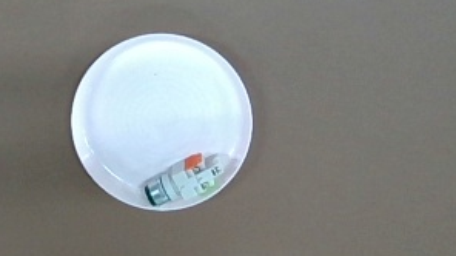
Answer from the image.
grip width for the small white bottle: 1.6 in.
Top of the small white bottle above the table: 0.8 in.
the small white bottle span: 3.6 in.
